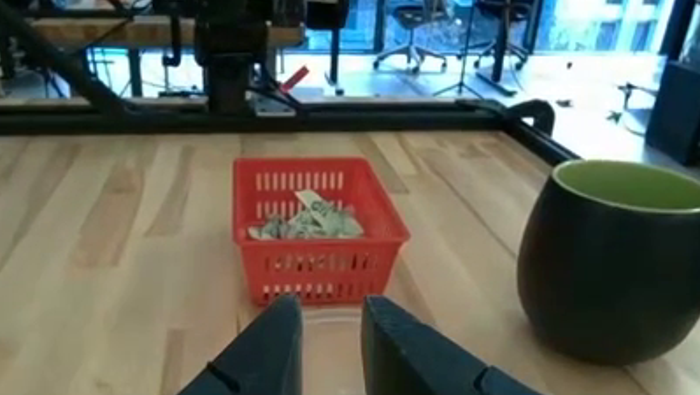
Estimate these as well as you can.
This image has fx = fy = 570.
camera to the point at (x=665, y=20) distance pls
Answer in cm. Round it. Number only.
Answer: 433
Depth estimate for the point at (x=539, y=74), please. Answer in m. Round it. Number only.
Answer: 4.57
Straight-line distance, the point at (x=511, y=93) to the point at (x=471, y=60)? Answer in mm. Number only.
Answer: 606
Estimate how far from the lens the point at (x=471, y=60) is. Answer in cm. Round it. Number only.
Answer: 453
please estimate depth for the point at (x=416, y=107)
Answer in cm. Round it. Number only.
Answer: 82
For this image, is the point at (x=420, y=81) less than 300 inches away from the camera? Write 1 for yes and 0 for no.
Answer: 1
